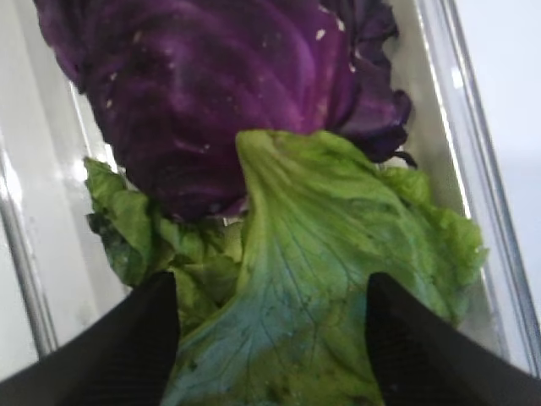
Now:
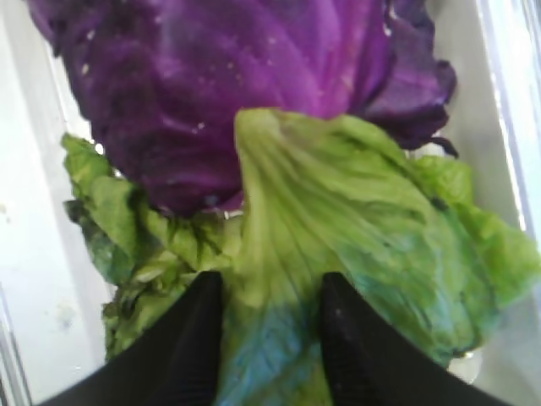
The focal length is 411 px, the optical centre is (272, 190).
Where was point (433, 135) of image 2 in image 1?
[395, 150]
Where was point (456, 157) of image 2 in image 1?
[416, 168]
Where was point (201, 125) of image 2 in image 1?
[207, 146]
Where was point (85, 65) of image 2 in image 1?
[109, 100]
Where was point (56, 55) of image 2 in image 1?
[81, 92]
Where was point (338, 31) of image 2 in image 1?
[314, 70]
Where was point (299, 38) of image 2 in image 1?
[283, 76]
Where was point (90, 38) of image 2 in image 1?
[112, 79]
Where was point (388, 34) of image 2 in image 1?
[353, 71]
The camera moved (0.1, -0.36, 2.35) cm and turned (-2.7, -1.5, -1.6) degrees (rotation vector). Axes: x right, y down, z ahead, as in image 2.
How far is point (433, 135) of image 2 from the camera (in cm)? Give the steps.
Match in image 1: (395, 150)
Lens distortion: small
Corrected for the turn = (395, 150) rotated by (2.7, 1.5, 1.6) degrees = (409, 134)
Disparity in x = 409 - 433 = -24 px
Pixels from centre = 409 - 272 = 137 px
Depth = (focal length * move right - pixels from centre * move ahead) / disparity = (411 * 0.1 - 137 * 2.35) / (-24) = (41.1 - 321.95) / (-24) = -280.85 / (-24) = 11.7 cm
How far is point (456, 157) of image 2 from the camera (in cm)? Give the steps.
Match in image 1: (416, 168)
Lens distortion: small
Corrected for the turn = (416, 168) rotated by (2.7, 1.5, 1.6) degrees = (430, 152)
Disparity in x = 430 - 456 = -26 px
Pixels from centre = 430 - 272 = 158 px
Depth = (focal length * move right - pixels from centre * move ahead) / disparity = (411 * 0.1 - 158 * 2.35) / (-26) = (41.1 - 371.3) / (-26) = -330.2 / (-26) = 12.7 cm
